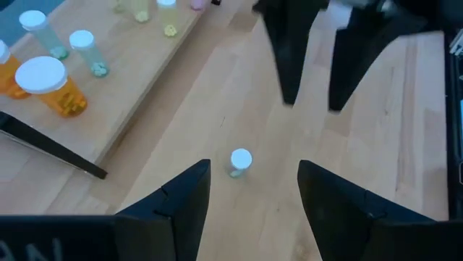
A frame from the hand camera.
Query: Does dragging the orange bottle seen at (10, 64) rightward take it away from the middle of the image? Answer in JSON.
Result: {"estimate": "no"}
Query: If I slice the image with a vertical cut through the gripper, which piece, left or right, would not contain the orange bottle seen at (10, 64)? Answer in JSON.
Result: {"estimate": "right"}
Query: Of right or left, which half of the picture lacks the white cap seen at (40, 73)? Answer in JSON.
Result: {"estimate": "right"}
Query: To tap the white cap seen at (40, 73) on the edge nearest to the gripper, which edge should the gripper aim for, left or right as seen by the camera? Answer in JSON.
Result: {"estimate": "right"}
